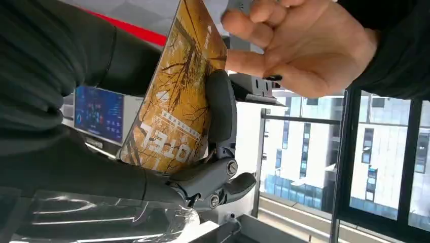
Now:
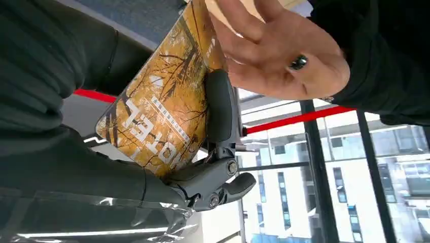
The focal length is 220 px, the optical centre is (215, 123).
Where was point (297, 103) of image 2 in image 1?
hidden
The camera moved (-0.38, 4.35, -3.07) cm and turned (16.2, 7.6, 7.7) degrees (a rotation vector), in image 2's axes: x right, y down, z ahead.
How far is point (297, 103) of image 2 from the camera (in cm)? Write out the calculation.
Match in image 1: hidden, so can't triangulate
Depth by eye ≈ 356.7 cm
